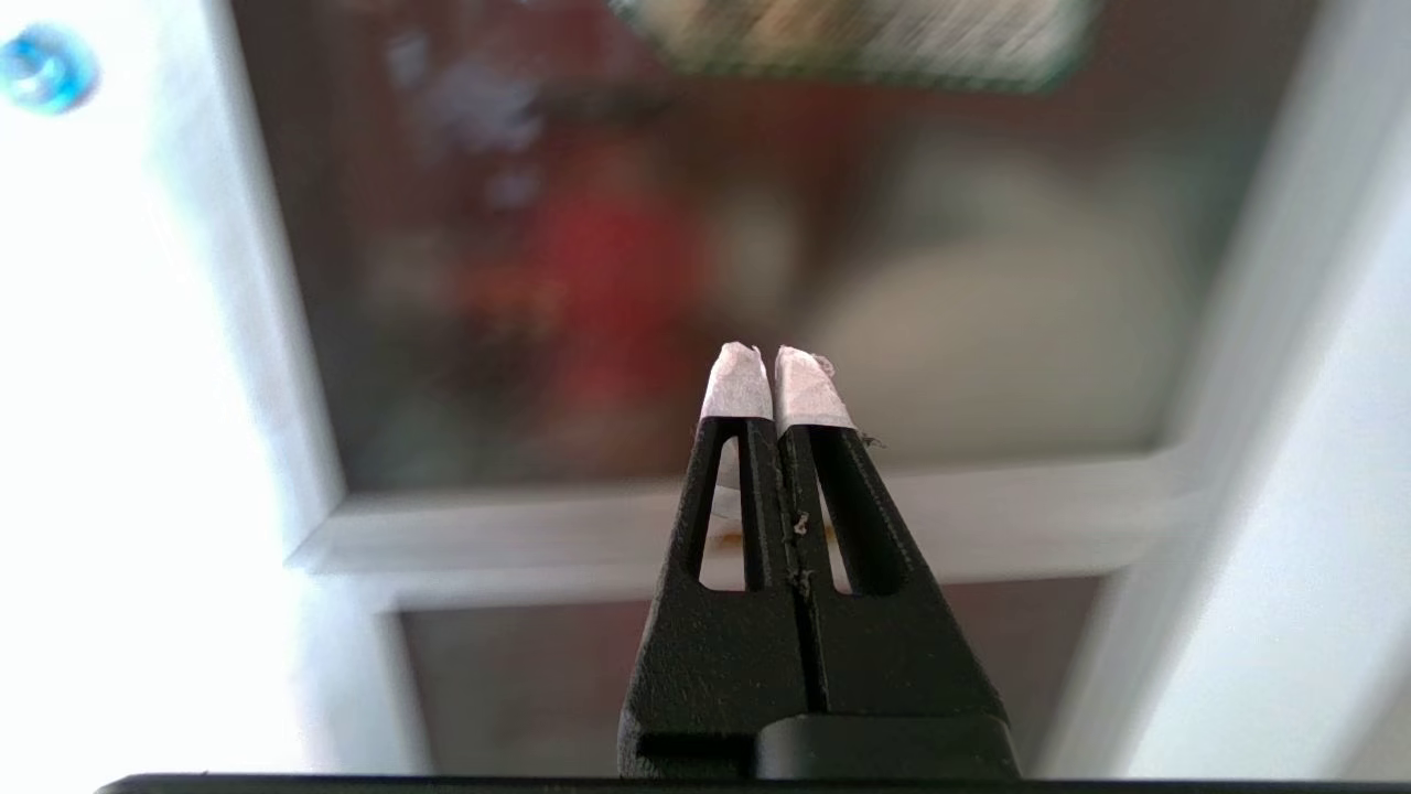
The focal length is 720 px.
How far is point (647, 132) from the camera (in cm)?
36.8
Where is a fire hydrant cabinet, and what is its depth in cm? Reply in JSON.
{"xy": [264, 365], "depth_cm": 40.7}
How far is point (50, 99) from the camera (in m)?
0.531
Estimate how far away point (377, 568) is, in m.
0.474
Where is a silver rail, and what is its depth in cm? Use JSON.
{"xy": [1000, 524], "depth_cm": 49.2}
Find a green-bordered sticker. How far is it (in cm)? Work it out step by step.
Position in the image: (871, 39)
Opposite edges: (655, 46), (1085, 46)
Size in the image = 1085 - 655 = 430 px
Physical size ≈ 22.0 cm
Depth = focal length · physical size / size in the image = 720 · 22.0 / 430 = 36.8 cm
